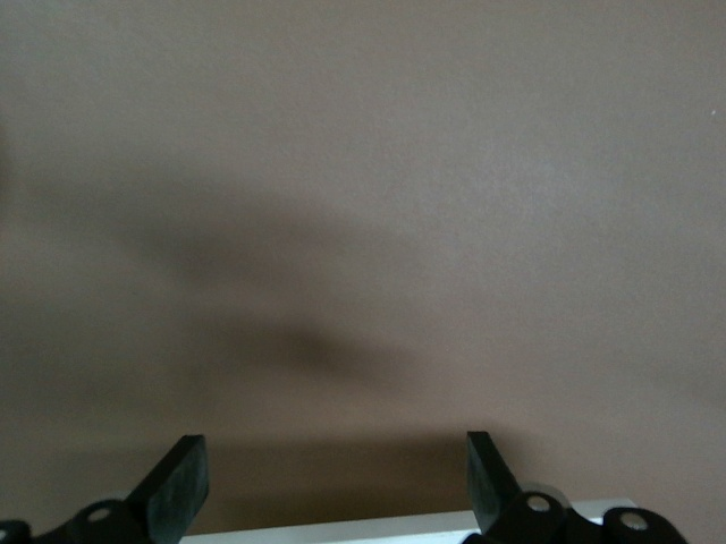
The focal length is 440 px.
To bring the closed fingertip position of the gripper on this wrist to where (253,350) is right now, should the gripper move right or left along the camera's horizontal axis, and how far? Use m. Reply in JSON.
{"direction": "left", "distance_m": 0.055}

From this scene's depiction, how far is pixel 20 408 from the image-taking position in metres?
0.26

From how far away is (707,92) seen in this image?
233 millimetres

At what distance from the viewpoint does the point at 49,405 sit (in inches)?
10.06

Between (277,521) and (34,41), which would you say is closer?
(34,41)

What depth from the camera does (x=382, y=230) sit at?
0.794 ft

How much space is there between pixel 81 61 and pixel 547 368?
303 mm

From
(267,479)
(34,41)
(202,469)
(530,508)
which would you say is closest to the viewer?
(530,508)

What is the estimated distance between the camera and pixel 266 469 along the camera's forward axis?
0.874ft

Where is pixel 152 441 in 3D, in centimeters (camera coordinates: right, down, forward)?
(-12.8, 9.9, 26.1)

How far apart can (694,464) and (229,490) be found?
289 mm

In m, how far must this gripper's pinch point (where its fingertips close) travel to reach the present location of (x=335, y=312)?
0.10

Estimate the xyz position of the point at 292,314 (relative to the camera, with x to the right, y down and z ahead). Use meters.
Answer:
(-0.042, 0.021, 0.249)

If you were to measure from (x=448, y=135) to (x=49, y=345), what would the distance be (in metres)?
0.25

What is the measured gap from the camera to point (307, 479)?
26.8 centimetres

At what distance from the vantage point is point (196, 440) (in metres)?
0.14

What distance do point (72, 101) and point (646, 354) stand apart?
34.8 cm

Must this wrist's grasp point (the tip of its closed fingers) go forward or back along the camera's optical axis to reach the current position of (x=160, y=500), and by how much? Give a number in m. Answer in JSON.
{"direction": "back", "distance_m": 0.047}

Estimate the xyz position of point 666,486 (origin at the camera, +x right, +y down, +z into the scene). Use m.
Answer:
(0.189, 0.132, 0.274)

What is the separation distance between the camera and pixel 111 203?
0.773ft

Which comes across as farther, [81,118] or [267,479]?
[267,479]

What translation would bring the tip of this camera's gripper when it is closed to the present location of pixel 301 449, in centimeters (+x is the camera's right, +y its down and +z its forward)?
(-2.9, 4.2, 10.0)

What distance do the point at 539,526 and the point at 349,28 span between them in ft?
0.74

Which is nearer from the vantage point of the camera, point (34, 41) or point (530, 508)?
point (530, 508)

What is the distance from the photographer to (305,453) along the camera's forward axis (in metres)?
0.27

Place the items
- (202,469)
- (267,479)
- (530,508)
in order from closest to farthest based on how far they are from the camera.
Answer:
(530,508)
(202,469)
(267,479)

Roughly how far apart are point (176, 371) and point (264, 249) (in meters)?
0.09
